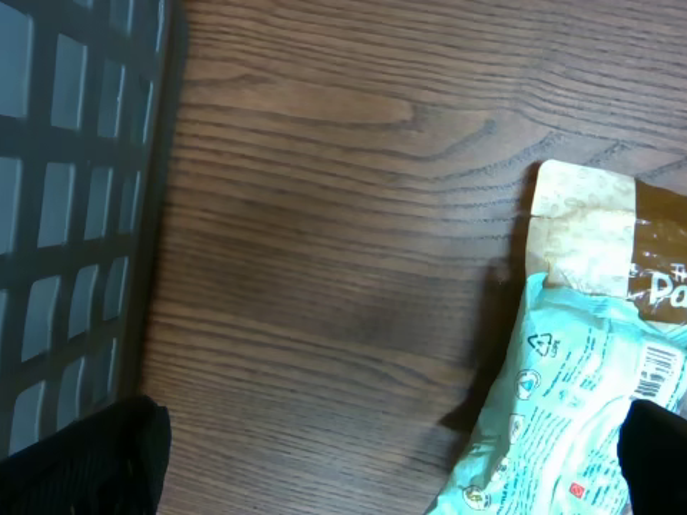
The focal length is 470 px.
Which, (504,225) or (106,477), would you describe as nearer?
(106,477)

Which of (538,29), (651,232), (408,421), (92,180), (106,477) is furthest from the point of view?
(408,421)

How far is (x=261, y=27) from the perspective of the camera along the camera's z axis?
0.231 metres

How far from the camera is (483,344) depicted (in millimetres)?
230

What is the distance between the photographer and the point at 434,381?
237mm

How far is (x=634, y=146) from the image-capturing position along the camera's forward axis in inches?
8.19

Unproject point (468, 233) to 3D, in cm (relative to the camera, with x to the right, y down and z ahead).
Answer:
(6.2, -1.2, 22.5)

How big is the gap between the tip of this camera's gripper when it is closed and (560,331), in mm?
110

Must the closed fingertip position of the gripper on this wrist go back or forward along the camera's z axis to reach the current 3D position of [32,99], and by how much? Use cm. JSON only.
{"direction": "forward", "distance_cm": 3.6}

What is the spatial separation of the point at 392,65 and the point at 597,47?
0.096 m

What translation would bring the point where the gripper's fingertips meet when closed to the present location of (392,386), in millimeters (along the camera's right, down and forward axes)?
(19, 33, 146)

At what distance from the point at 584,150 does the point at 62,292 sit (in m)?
0.223

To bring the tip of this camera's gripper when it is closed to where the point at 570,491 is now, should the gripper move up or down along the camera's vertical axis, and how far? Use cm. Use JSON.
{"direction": "down", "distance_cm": 6.5}

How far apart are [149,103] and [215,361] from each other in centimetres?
13.2

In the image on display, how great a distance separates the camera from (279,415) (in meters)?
0.252

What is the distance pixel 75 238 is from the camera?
164 millimetres

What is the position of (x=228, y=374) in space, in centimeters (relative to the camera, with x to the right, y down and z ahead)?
(-6.1, 6.2, 25.4)

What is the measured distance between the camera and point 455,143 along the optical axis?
222 mm

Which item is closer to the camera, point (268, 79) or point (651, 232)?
point (651, 232)

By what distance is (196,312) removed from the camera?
0.253m

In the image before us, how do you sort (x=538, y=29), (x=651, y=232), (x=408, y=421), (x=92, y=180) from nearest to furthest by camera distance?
(x=92, y=180), (x=651, y=232), (x=538, y=29), (x=408, y=421)

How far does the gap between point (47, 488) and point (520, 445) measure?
16.5 centimetres

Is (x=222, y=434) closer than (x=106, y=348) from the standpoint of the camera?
No

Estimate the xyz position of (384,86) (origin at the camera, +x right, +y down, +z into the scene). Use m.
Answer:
(0.020, -0.083, 0.224)

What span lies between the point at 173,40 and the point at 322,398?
0.189 m

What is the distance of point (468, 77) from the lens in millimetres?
217

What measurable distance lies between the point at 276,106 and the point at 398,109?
60mm
